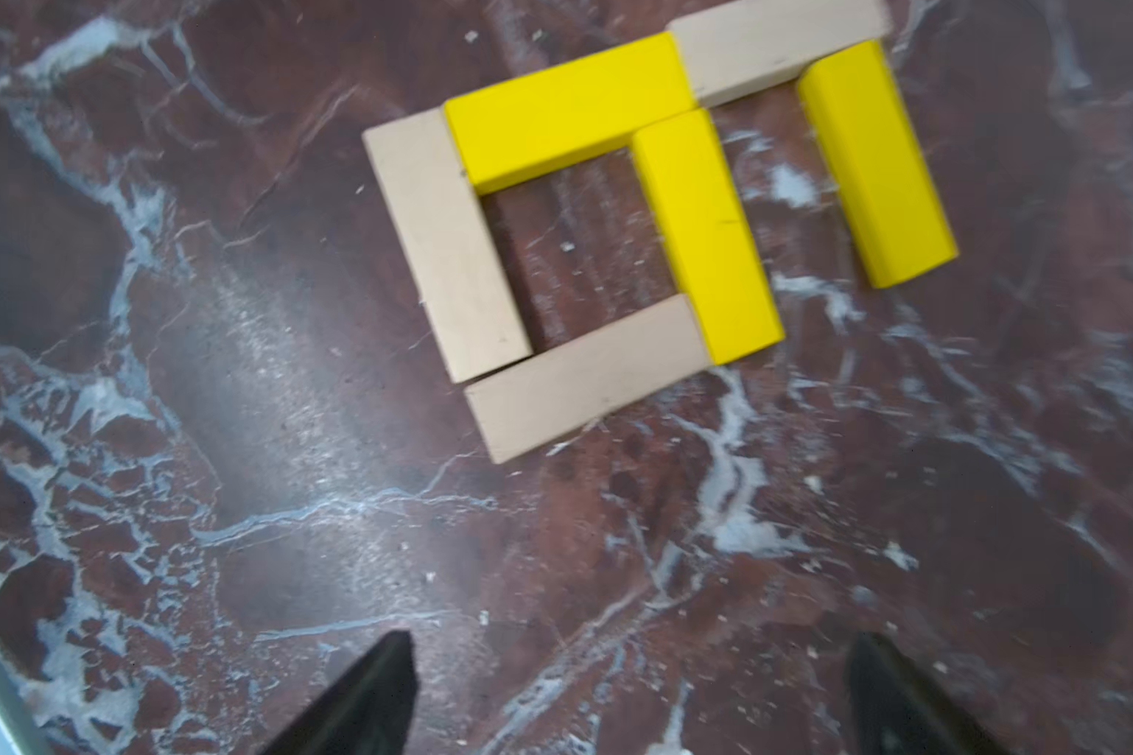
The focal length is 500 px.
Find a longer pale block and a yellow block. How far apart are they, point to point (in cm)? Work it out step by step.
Longer pale block: pixel (431, 198), depth ≈ 18.0 cm
Yellow block: pixel (853, 103), depth ≈ 20.3 cm
Offset across the image ≈ 16.9 cm
Depth offset = 20.3 - 18.0 = 2.3 cm
Straight-line distance = √(offset across the image² + depth offset²) = √(16.9² + 2.3²) = 17.1 cm
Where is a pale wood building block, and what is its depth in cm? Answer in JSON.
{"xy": [750, 42], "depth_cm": 19.7}
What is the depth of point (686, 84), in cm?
19.3
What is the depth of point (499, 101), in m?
0.18
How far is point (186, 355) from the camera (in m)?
0.18
